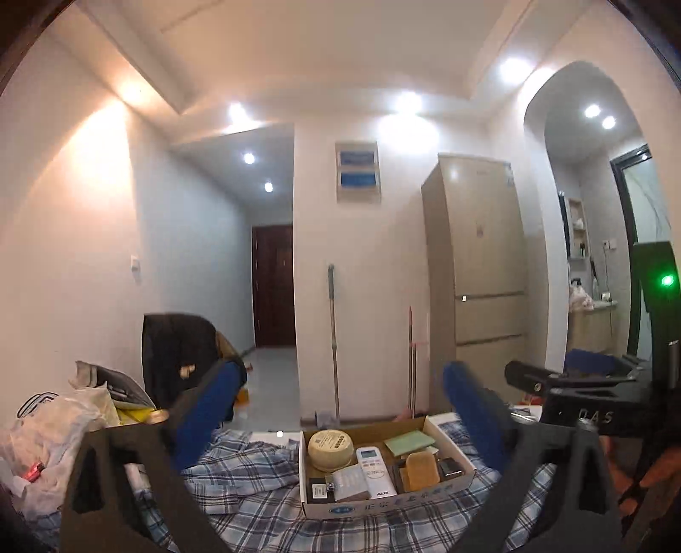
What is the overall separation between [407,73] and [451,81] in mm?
362

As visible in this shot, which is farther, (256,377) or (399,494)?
(256,377)

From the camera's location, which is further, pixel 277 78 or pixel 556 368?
pixel 277 78

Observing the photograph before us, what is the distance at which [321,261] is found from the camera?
1.781 m

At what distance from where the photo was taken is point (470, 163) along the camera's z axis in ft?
4.181

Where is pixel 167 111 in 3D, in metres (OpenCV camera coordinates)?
(-1.388, -1.408, 1.389)

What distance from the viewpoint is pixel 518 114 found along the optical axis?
4.227ft

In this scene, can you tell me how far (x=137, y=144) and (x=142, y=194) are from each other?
43.3 centimetres

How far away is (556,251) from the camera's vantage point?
1.323 m

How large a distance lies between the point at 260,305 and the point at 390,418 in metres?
3.258

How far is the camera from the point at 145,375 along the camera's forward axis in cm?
115.4

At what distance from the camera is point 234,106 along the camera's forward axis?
1.575m

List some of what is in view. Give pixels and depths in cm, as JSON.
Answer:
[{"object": "white remote", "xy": [375, 468], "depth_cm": 32.8}, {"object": "amber block", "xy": [422, 469], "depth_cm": 28.5}, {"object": "round cream tin", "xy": [331, 448], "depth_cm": 34.5}, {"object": "open cardboard box", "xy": [383, 503], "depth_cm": 24.0}]

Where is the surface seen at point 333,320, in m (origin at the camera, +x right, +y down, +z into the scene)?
(-0.049, 0.225, 1.763)

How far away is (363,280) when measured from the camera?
1.770m

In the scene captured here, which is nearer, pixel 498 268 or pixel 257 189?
pixel 498 268

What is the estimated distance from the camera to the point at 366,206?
1782 millimetres

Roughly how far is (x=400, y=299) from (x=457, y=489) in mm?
1534
